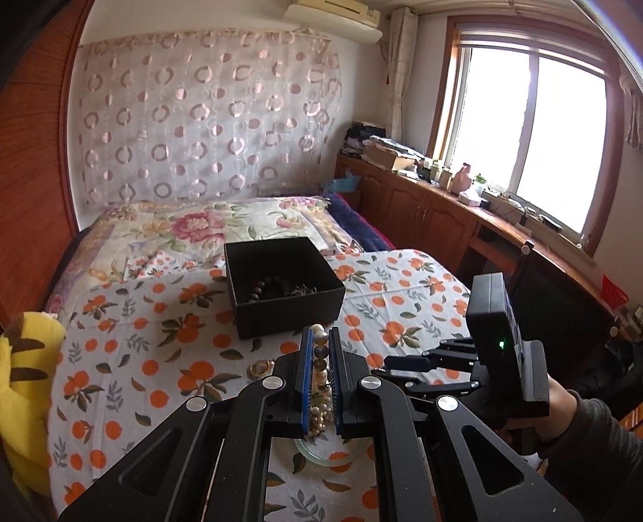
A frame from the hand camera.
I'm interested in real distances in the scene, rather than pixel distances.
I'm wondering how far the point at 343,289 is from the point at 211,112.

About 6.4 ft.

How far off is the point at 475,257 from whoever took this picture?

That's 4.5 ft.

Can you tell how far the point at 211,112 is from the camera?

The depth is 4.9 ft.

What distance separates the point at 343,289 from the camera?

About 0.9 ft.

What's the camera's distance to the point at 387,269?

About 1.5 ft from the camera.

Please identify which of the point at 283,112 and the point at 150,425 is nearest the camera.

Going with the point at 150,425.

